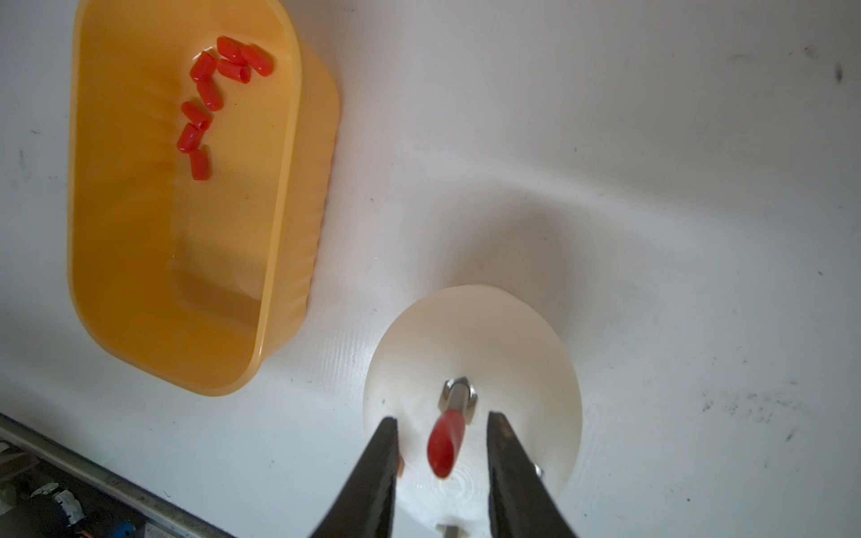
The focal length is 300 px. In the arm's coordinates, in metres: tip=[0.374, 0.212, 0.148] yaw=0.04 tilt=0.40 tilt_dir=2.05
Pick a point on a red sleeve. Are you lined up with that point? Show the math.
Red sleeve: at (442, 442)
Where the gripper would land: (439, 435)
Error right in the image ≈ 0.002 m
Error up in the image ≈ 0.002 m
Image right, in the arm's axes = (cos(yaw), sin(yaw)) = (cos(0.04), sin(0.04)) = (0.999, 0.040)
Image up, in the arm's axes = (-sin(yaw), cos(yaw)) = (-0.040, 0.999)
Move = error right × image right + error up × image up = 0.002 × (0.999, 0.040) + 0.002 × (-0.040, 0.999) = (0.002, 0.002) m
New position = tip + move = (0.374, 0.212) + (0.002, 0.002) = (0.376, 0.214) m
Distance to move = √(0.002² + 0.002²) = 0.003 m
Lined up (within 0.02 m)? 0.003 < 0.02, so yes
